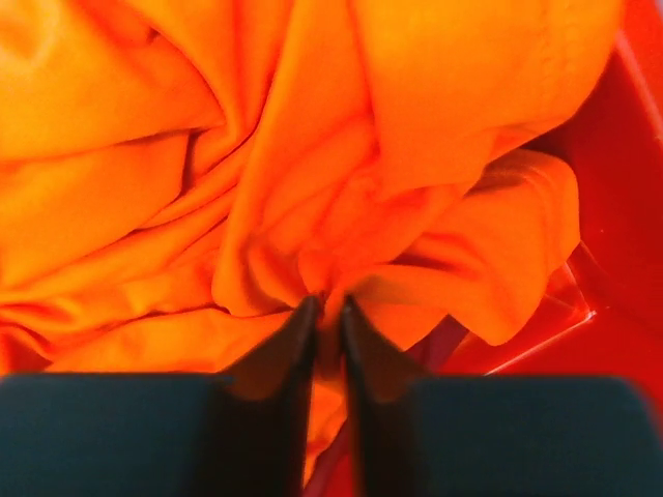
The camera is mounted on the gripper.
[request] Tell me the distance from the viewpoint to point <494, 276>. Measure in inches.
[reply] 5.8 inches
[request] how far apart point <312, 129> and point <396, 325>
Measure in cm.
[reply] 7.6 centimetres
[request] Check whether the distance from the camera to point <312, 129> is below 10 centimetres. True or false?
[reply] false
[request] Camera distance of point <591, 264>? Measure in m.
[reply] 0.174 metres
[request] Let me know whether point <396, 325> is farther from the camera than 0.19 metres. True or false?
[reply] false
